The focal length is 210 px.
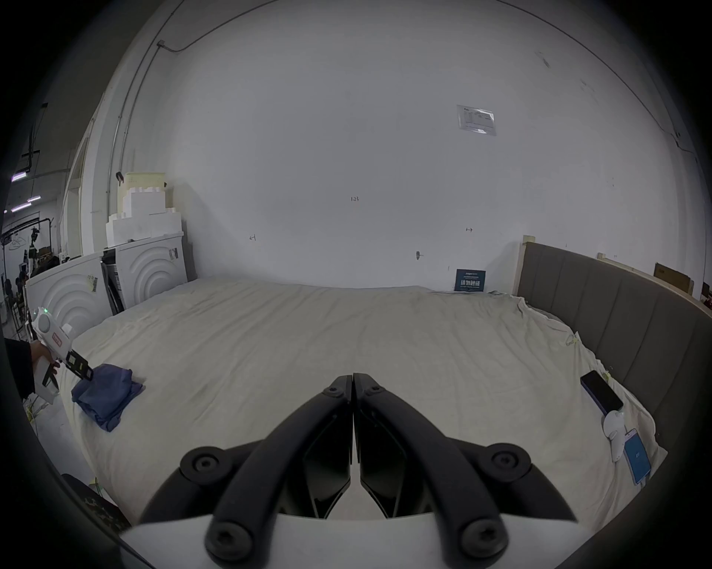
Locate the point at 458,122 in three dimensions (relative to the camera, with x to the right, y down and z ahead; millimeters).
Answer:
(546, -870, 818)

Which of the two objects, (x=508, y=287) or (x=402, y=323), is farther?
(x=508, y=287)

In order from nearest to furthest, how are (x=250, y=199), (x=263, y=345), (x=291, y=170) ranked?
(x=263, y=345)
(x=291, y=170)
(x=250, y=199)

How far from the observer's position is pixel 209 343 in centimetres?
52.8

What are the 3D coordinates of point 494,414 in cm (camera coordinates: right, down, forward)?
(27.8, 26.1, 31.2)

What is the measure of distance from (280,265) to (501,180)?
1.361 metres

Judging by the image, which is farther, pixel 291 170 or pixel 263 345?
pixel 291 170

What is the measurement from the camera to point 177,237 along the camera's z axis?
1.107 m

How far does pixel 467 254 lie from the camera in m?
1.025

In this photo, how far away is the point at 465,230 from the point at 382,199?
46.3cm

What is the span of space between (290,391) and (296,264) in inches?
34.99

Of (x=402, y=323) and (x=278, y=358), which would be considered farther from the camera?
(x=402, y=323)

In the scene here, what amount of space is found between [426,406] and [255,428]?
1.088 feet

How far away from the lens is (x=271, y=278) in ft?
4.086

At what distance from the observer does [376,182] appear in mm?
996

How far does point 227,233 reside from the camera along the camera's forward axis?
121.1cm

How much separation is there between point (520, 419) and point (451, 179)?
105.3 centimetres

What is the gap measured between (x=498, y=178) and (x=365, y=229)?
2.621ft

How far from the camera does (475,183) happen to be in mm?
909

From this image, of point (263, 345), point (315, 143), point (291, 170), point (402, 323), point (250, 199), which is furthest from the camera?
point (250, 199)

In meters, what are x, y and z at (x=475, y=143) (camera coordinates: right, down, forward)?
(0.636, -0.754, 0.838)

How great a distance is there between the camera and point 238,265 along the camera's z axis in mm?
1264

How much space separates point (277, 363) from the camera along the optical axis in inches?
19.11
